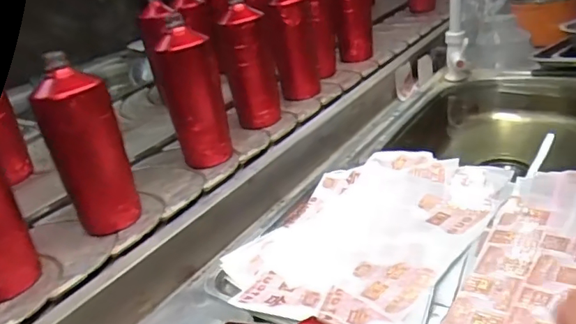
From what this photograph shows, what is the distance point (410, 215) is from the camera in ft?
1.966

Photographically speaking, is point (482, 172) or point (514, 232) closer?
point (514, 232)

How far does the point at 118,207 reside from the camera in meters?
0.634

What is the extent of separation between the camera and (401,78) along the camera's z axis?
1079mm

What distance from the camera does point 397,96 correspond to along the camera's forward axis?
1.098 meters

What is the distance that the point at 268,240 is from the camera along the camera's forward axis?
0.594 meters

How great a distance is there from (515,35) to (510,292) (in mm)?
698

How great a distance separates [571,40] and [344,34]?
0.452m

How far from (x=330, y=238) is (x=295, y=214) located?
0.240 feet

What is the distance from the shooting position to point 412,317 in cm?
45.0

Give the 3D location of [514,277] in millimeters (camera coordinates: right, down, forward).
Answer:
(210, 107, 474)

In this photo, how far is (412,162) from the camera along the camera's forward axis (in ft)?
2.183

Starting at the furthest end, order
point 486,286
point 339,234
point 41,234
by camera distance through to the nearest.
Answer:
point 41,234, point 339,234, point 486,286

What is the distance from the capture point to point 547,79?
971 mm

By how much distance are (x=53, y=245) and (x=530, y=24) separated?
1.017 m

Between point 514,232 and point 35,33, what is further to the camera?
point 35,33

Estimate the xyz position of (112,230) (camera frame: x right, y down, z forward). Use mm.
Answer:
(-220, 86, 642)

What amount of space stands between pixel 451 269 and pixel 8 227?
1.532ft

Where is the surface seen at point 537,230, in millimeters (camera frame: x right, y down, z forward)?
(259, 71, 531)

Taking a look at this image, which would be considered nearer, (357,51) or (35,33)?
(357,51)

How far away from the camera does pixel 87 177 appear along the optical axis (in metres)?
0.619

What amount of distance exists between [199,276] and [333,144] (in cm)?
34.1

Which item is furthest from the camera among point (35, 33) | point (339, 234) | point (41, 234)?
point (35, 33)
